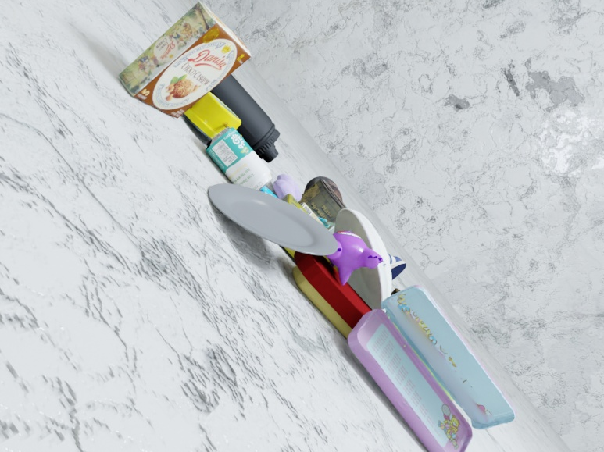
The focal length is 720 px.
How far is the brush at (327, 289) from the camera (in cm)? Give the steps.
Edge pixels: (294, 255), (357, 322)
Actual span across the view ≈ 12.5 cm
Span in pixels = √((357 - 294)² + (322 - 255)²) = 92 px
Depth = focal length × actual span / span in pixels = 720 × 12.5 / 92 = 97.8 cm
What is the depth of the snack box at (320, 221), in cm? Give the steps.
Edge pixels: (291, 194), (291, 258)
Actual span across the view ≈ 10.0 cm
Span in pixels = 258 - 194 = 64 px
Depth = focal length × actual span / span in pixels = 720 × 10.0 / 64 = 112.5 cm
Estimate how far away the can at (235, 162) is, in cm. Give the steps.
Edge pixels: (215, 136), (263, 187)
Actual span across the view ≈ 10.3 cm
Span in pixels = √((263 - 215)² + (187 - 136)²) = 70 px
Depth = focal length × actual span / span in pixels = 720 × 10.3 / 70 = 105.9 cm
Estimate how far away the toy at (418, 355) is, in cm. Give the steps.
Edge pixels: (384, 309), (448, 394)
Actual span across the view ≈ 15.9 cm
Span in pixels = √((448 - 384)² + (394 - 309)²) = 106 px
Depth = focal length × actual span / span in pixels = 720 × 15.9 / 106 = 108.0 cm
